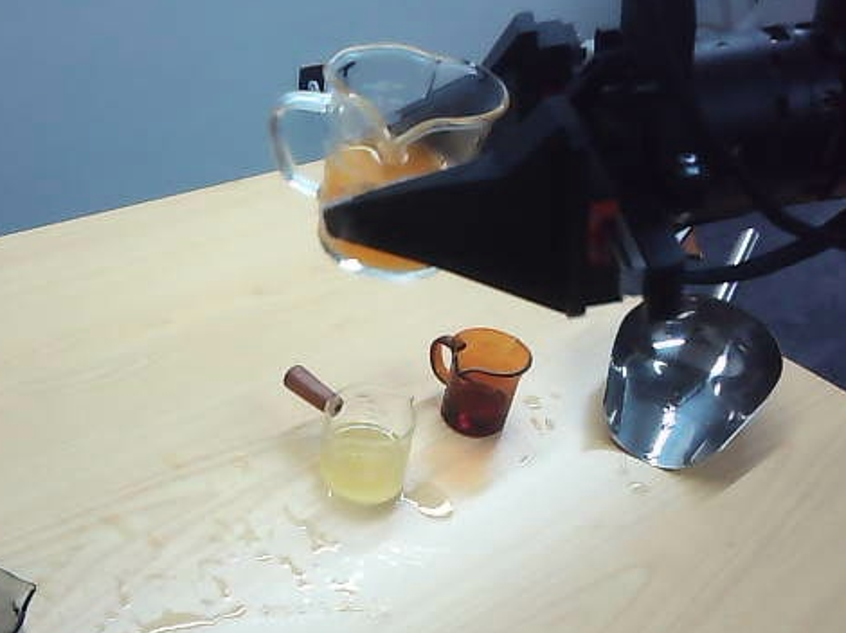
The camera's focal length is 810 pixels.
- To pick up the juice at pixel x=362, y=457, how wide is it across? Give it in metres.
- 0.057 m
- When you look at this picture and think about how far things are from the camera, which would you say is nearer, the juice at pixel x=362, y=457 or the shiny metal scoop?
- The juice
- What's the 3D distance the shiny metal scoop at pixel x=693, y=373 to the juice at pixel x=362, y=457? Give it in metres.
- 0.285 m
